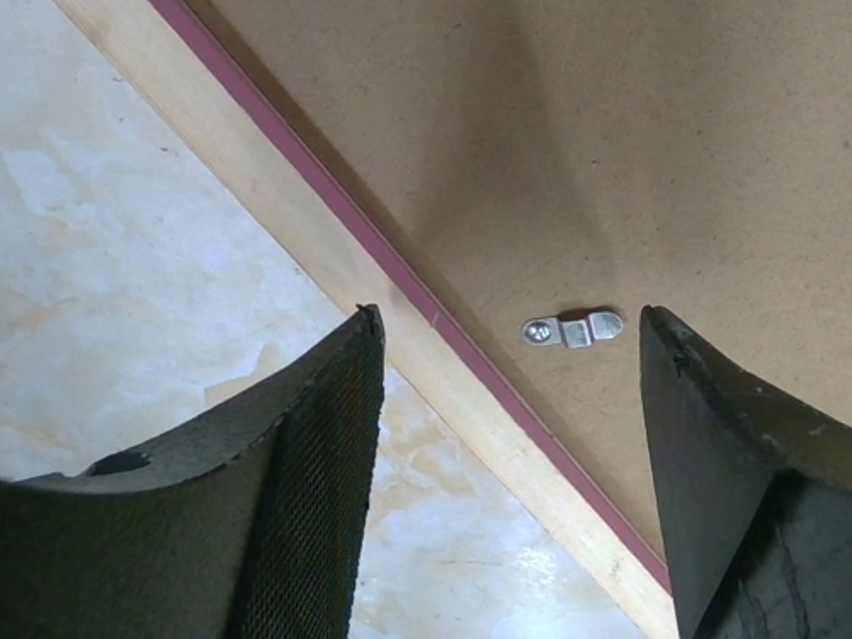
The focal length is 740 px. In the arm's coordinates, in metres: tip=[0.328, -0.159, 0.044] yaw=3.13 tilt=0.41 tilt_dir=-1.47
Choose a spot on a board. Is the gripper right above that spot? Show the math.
Board: at (835, 79)
Going straight down, the gripper lands at: (518, 278)
Gap right in the image ≈ 0.060 m
Gap up in the image ≈ 0.047 m
Image right, in the arm's axes = (cos(yaw), sin(yaw)) = (cos(3.13), sin(3.13)) = (-1.000, 0.012)
Image up, in the arm's axes = (-sin(yaw), cos(yaw)) = (-0.012, -1.000)
Move = gap right × image right + gap up × image up = 0.060 × (-1.000, 0.012) + 0.047 × (-0.012, -1.000) = (-0.061, -0.046) m
Goal = tip + move = (0.328, -0.159) + (-0.061, -0.046) = (0.267, -0.205) m
Distance to move = √((-0.061)² + (-0.046)²) = 0.076 m
Lined up (within 0.02 m)? 0.076 ≥ 0.02, so no
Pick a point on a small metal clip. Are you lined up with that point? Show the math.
Small metal clip: at (572, 328)
Going straight down, the gripper lands at: (518, 278)
Gap right in the image ≈ 0.012 m
Gap up in the image ≈ -0.014 m
Image right, in the arm's axes = (cos(yaw), sin(yaw)) = (cos(3.13), sin(3.13)) = (-1.000, 0.012)
Image up, in the arm's axes = (-sin(yaw), cos(yaw)) = (-0.012, -1.000)
Move = gap right × image right + gap up × image up = 0.012 × (-1.000, 0.012) + (-0.014) × (-0.012, -1.000) = (-0.012, 0.014) m
Goal = tip + move = (0.328, -0.159) + (-0.012, 0.014) = (0.316, -0.145) m
Distance to move = √((-0.012)² + 0.014²) = 0.018 m
Lined up (within 0.02 m)? 0.018 < 0.02, so yes
